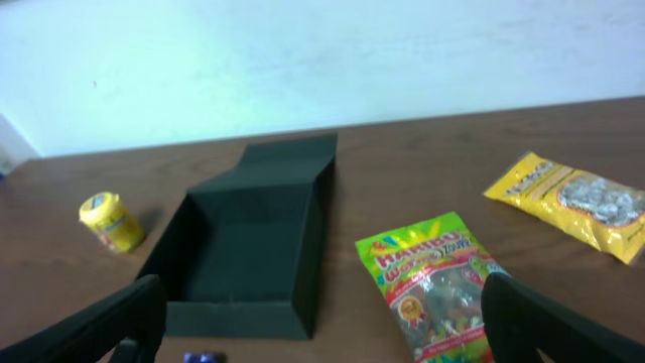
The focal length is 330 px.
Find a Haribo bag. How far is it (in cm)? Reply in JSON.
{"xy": [426, 260], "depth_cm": 36.8}
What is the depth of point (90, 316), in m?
0.070
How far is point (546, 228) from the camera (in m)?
0.396
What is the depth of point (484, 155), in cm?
52.0
